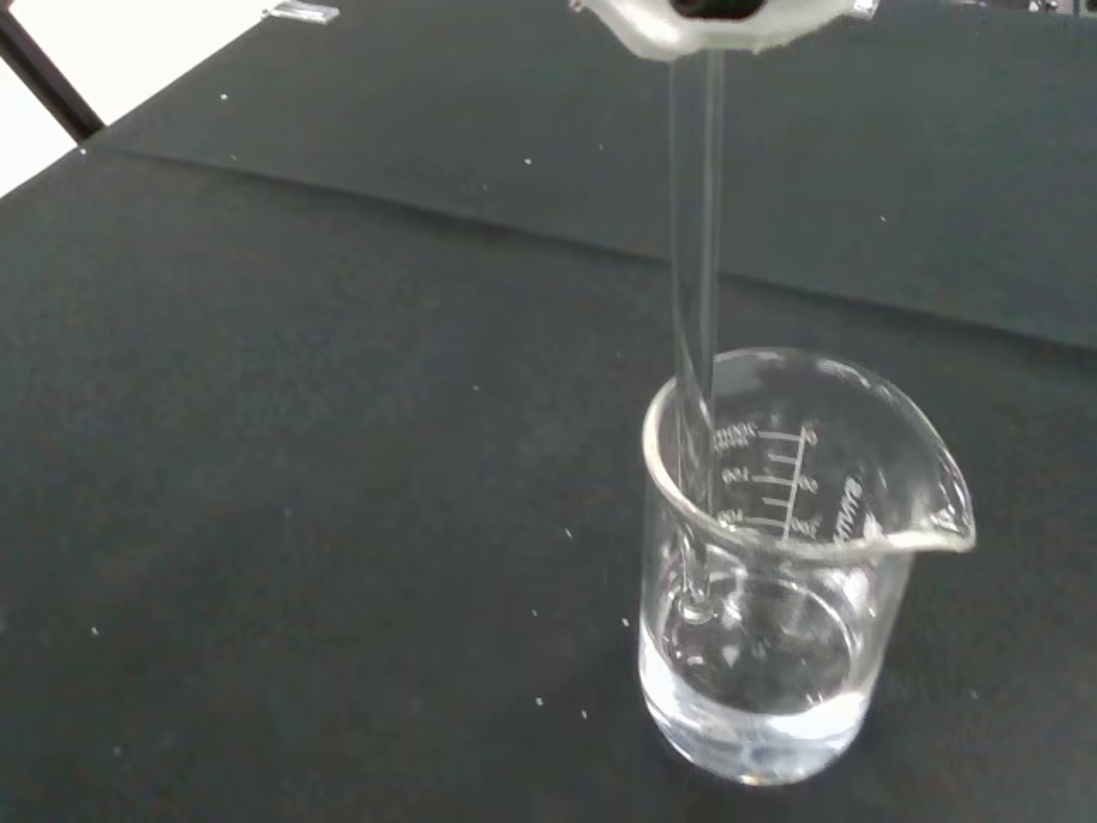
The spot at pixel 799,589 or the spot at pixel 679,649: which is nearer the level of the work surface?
The spot at pixel 679,649.
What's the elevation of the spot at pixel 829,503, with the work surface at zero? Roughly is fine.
Roughly 5 cm.
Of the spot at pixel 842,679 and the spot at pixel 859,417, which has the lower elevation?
The spot at pixel 842,679.
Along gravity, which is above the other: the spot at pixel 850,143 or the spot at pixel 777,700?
The spot at pixel 777,700.
